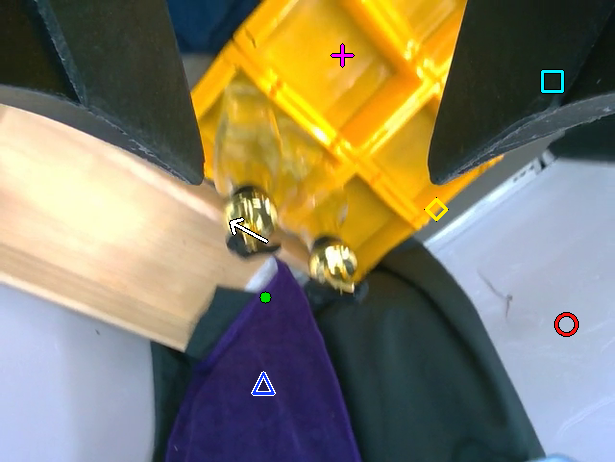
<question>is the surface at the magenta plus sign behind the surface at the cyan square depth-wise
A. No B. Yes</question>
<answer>B. Yes</answer>
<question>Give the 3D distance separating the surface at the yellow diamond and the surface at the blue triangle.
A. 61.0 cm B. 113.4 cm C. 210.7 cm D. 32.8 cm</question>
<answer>D. 32.8 cm</answer>
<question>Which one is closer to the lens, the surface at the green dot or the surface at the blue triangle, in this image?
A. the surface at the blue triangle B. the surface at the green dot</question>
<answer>A. the surface at the blue triangle</answer>
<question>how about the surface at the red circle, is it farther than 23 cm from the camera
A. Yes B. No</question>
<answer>A. Yes</answer>
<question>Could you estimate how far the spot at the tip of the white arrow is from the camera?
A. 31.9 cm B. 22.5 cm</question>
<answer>B. 22.5 cm</answer>
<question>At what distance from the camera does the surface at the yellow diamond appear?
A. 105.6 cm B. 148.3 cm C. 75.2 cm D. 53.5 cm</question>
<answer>D. 53.5 cm</answer>
